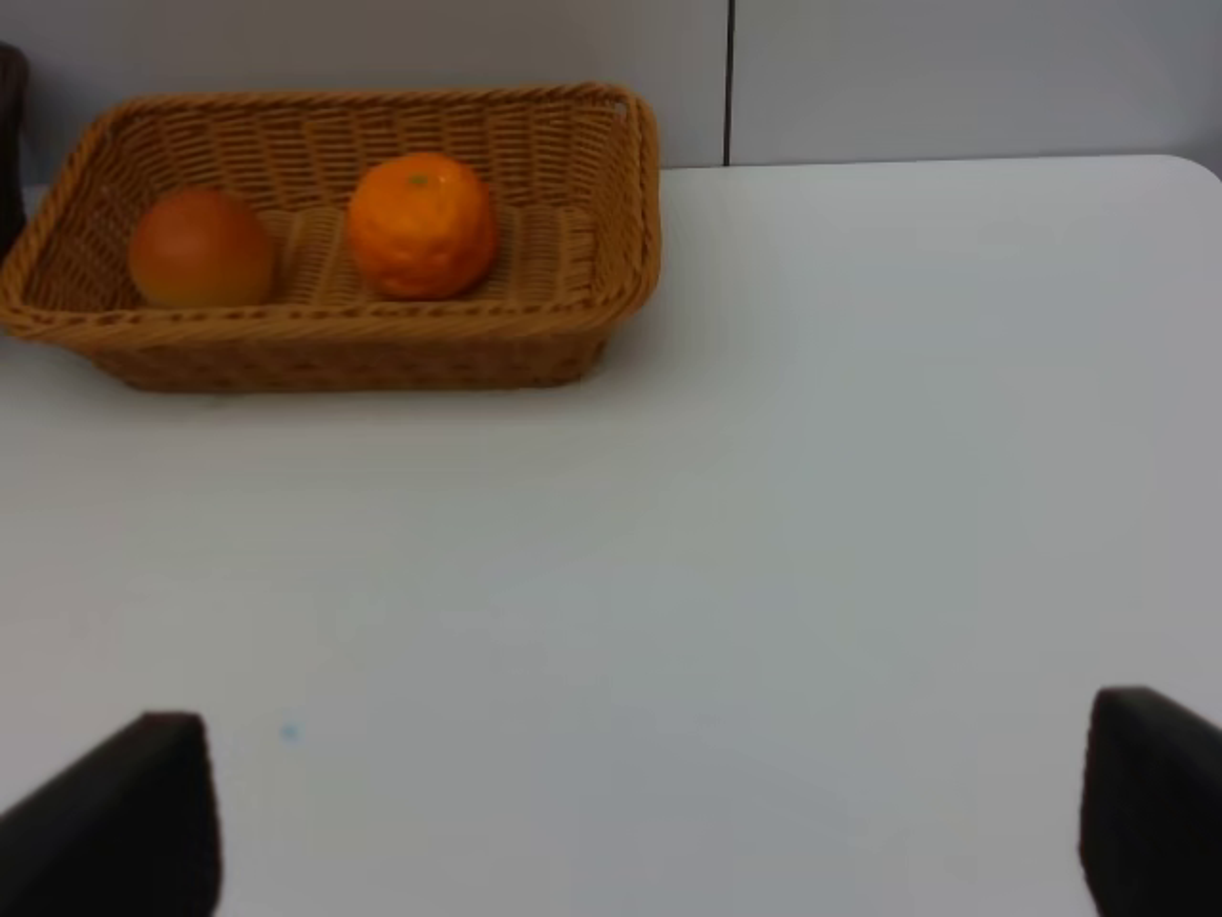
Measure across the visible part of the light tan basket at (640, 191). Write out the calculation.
Real size ≈ 28.9 cm
Edges: (14, 251), (659, 232)
Size in the image = sqrt((659 - 14)^2 + (251 - 232)^2) = 645 px
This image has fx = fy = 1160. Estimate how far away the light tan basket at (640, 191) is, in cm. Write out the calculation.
Distance = focal length * real size / size in the image = 1160 * 28.9 / 645 = 52.0 cm
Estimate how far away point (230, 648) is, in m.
0.455
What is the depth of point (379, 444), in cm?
52.9
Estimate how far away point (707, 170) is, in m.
0.670
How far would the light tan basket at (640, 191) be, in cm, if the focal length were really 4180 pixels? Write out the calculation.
Distance = focal length * real size / size in the image = 4180 * 28.9 / 645 = 187.3 cm
